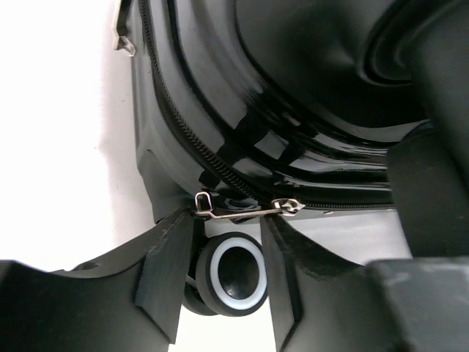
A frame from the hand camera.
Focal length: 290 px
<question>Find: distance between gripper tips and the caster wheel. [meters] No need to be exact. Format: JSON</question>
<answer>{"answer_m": 0.06}</answer>
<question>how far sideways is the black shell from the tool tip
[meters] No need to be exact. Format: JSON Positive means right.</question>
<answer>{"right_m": 0.03}</answer>
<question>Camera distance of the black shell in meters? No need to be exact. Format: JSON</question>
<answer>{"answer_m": 0.10}</answer>
